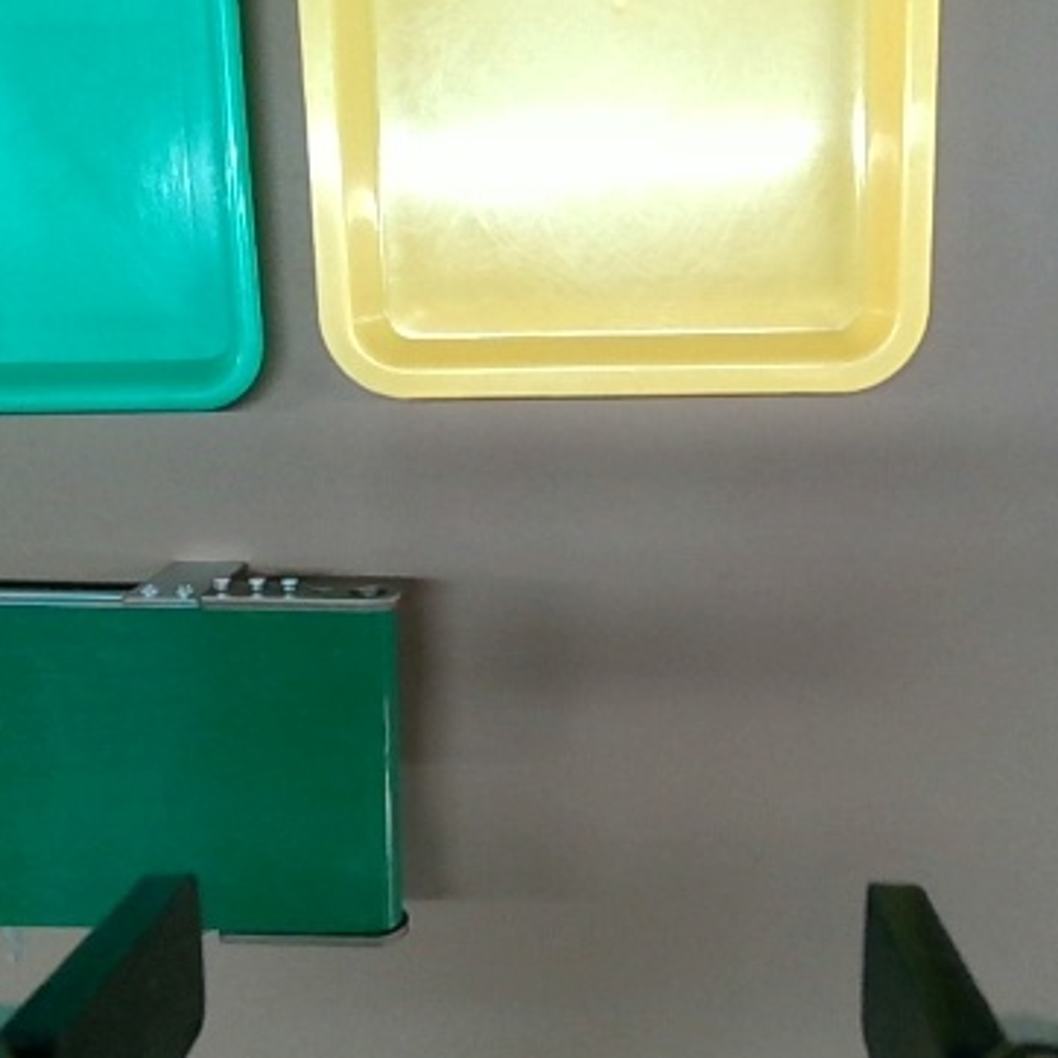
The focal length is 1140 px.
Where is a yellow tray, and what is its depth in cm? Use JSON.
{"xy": [621, 27], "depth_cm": 49.0}
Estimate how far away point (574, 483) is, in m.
0.528
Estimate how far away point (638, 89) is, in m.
0.495
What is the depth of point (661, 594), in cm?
53.8
